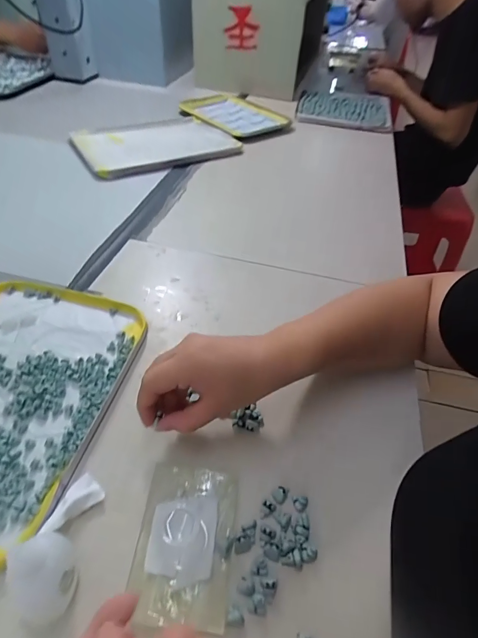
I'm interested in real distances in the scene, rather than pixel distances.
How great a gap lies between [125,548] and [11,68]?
1.315 meters

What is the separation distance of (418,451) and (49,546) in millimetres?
285

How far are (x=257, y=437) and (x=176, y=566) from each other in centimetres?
12.1

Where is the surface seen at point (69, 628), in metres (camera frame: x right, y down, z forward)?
(-0.110, 0.201, 0.236)

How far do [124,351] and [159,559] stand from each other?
19.9cm

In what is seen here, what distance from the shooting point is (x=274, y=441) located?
1.103 feet

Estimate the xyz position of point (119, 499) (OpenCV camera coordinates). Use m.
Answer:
(-0.095, 0.143, 0.289)

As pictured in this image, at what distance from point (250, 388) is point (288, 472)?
8.8cm

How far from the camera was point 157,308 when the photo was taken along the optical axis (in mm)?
447

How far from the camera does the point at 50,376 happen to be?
360 millimetres

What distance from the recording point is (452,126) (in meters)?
1.060

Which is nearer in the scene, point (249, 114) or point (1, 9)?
point (249, 114)

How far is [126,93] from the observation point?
3.711ft

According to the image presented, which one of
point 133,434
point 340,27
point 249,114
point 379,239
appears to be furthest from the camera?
point 340,27

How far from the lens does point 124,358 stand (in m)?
0.384

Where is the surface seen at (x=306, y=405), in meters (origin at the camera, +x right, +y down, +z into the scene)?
(0.065, 0.084, 0.356)

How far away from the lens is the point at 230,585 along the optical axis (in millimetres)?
253

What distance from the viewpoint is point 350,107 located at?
3.535 feet

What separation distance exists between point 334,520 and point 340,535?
1.1cm

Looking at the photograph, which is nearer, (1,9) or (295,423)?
(295,423)

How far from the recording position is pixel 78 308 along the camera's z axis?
44.0cm

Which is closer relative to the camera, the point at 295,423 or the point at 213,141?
the point at 295,423

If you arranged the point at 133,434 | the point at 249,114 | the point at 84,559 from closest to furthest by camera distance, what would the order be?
the point at 84,559
the point at 133,434
the point at 249,114
